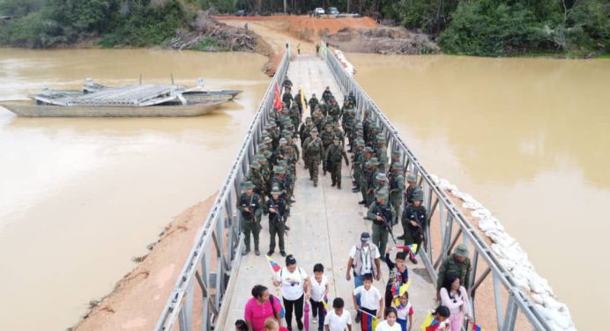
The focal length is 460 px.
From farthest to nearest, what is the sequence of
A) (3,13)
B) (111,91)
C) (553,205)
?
(3,13) > (111,91) > (553,205)

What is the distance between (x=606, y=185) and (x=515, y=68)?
73.2 ft

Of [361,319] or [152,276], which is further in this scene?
[152,276]

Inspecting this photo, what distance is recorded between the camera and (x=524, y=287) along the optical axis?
23.0 feet

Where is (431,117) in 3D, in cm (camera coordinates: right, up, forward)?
(508, 193, 1848)

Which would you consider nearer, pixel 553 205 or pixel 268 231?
pixel 268 231

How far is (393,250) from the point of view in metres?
6.23

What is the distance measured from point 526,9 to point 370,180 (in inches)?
1488

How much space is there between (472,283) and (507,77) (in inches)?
1019

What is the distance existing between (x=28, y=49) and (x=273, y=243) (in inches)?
2062

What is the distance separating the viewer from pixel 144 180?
41.1ft

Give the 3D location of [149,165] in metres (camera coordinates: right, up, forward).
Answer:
(-4.65, -0.01, 13.76)

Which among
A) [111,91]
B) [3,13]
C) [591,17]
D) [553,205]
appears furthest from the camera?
[3,13]

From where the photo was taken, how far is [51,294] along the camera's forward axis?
7.54m

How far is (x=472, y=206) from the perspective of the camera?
9.94m

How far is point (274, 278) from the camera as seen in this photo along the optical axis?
4.54 m

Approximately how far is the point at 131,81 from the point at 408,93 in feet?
56.3

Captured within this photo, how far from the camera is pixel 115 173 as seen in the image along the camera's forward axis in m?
13.1

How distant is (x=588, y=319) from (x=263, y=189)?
17.0 feet

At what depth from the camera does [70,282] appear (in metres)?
7.84

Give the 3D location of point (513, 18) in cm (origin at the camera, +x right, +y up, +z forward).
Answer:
(1694, 1193, 3738)

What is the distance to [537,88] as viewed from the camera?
24172mm
